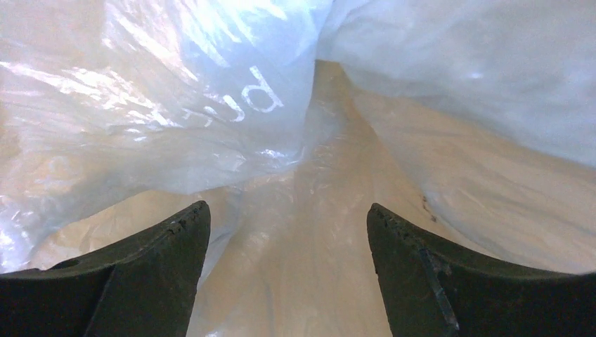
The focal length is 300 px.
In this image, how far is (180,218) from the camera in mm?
114

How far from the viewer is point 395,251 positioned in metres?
0.108

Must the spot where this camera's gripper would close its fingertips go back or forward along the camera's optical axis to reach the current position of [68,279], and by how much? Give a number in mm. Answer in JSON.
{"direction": "back", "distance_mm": 95}

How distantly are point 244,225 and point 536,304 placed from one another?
0.172 metres

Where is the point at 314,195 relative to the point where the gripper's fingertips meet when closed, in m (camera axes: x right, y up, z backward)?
(0.018, 0.001, -0.061)

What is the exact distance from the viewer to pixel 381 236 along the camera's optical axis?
12.5 centimetres

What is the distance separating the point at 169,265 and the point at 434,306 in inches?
3.18

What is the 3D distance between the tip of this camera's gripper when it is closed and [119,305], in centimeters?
8.8

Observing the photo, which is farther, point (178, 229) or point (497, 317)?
point (178, 229)

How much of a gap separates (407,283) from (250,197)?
130 millimetres

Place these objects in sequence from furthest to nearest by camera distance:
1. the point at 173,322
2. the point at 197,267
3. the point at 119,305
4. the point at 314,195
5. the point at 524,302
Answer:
1. the point at 314,195
2. the point at 197,267
3. the point at 173,322
4. the point at 119,305
5. the point at 524,302

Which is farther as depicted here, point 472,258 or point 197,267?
point 197,267

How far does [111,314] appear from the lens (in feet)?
0.223

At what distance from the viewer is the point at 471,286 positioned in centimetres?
6.3

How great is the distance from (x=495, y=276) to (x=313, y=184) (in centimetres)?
15.8

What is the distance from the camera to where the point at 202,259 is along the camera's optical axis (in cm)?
13.6

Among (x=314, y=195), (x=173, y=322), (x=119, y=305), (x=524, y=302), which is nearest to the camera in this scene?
(x=524, y=302)

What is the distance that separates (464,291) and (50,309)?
3.19 inches

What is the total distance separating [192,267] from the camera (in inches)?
4.81

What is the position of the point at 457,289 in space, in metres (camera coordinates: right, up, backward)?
(0.038, -0.027, -0.069)

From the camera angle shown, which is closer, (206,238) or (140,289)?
(140,289)

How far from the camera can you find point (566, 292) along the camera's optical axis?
4.4 centimetres

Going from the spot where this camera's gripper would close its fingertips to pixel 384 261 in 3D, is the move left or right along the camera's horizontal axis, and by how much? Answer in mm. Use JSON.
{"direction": "right", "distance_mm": 39}

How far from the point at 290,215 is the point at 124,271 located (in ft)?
0.468

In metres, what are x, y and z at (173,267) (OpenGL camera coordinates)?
(-0.040, -0.032, -0.103)

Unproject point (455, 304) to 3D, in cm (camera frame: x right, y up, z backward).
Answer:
(3.8, -3.1, -6.9)

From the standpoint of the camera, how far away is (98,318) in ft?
0.209
